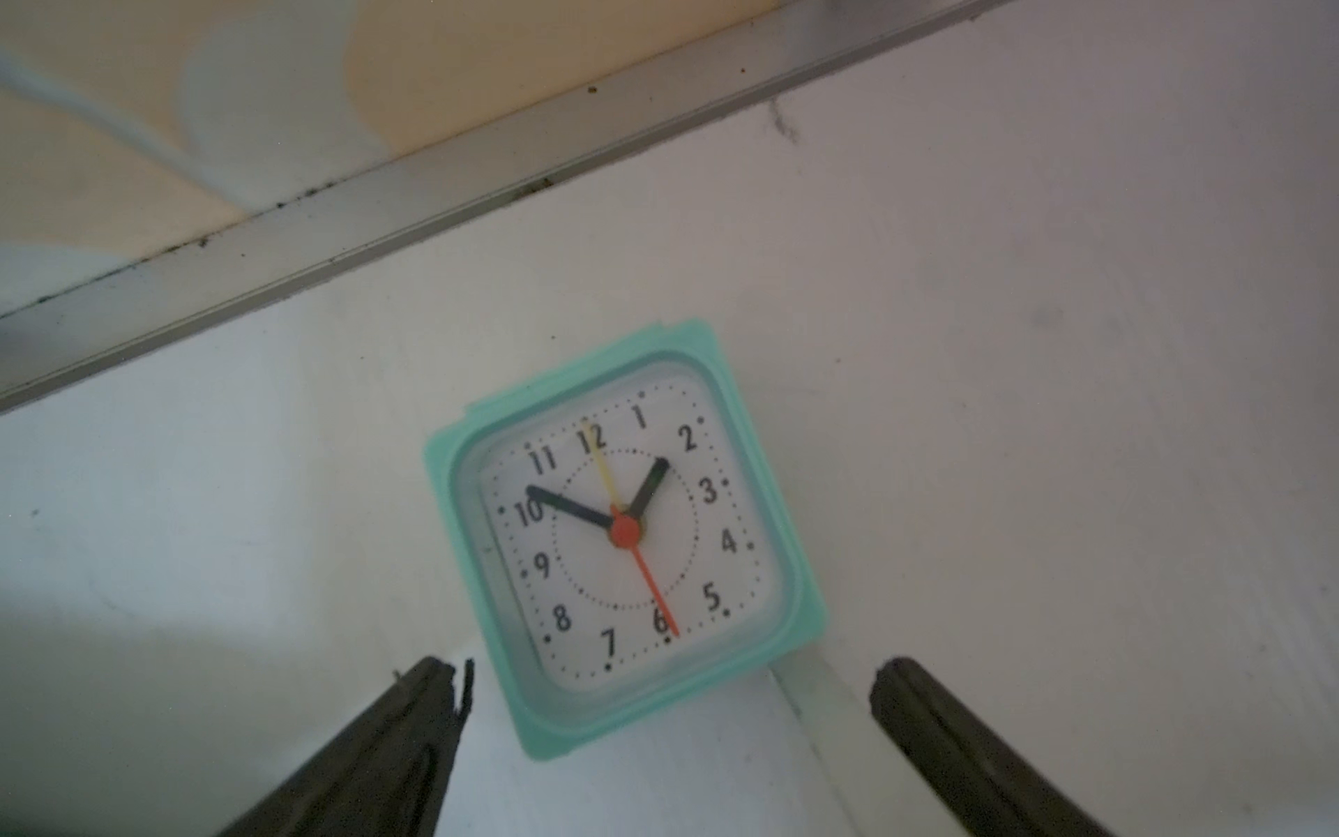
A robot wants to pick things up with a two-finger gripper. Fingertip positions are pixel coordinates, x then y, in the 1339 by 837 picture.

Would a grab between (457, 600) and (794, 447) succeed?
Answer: Yes

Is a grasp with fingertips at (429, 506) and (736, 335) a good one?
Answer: Yes

